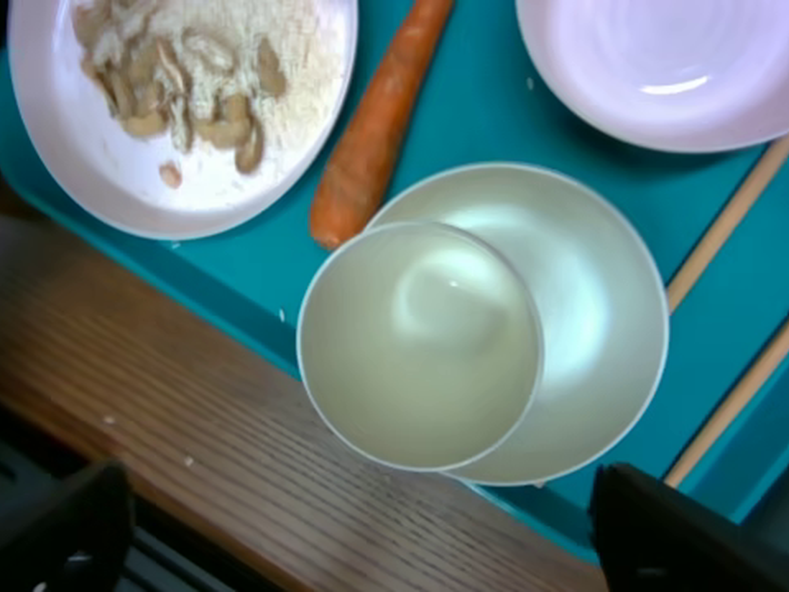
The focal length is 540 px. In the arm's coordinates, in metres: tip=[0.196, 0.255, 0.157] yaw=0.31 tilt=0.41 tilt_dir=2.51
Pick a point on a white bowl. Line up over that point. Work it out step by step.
White bowl: at (419, 334)
Where the gripper would land: (430, 367)
Gap right in the picture: about -0.005 m
Gap up in the picture: about 0.011 m
Picture right, in the arm's axes = (cos(yaw), sin(yaw)) = (cos(0.31), sin(0.31)) = (0.952, 0.305)
Picture up, in the arm's axes = (-sin(yaw), cos(yaw)) = (-0.305, 0.952)
Move = gap right * picture right + gap up * picture up = -0.005 * (0.952, 0.305) + 0.011 * (-0.305, 0.952) = (-0.008, 0.009) m
Goal = tip + move = (0.196, 0.255) + (-0.008, 0.009) = (0.188, 0.264) m
Distance to move = sqrt((-0.008)^2 + 0.009^2) = 0.012 m
Lined up to begin with (within 0.02 m)? 0.012 < 0.02, so yes
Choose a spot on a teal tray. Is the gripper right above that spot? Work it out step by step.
Teal tray: at (489, 115)
Where the gripper would land: (430, 367)
Gap right in the picture: about 0.016 m
Gap up in the picture: about 0.098 m
Picture right, in the arm's axes = (cos(yaw), sin(yaw)) = (cos(0.31), sin(0.31)) = (0.952, 0.305)
Picture up, in the arm's axes = (-sin(yaw), cos(yaw)) = (-0.305, 0.952)
Move = gap right * picture right + gap up * picture up = 0.016 * (0.952, 0.305) + 0.098 * (-0.305, 0.952) = (-0.015, 0.098) m
Goal = tip + move = (0.196, 0.255) + (-0.015, 0.098) = (0.181, 0.353) m
Distance to move = sqrt((-0.015)^2 + 0.098^2) = 0.099 m
Lined up (within 0.02 m)? 0.099 >= 0.02, so no
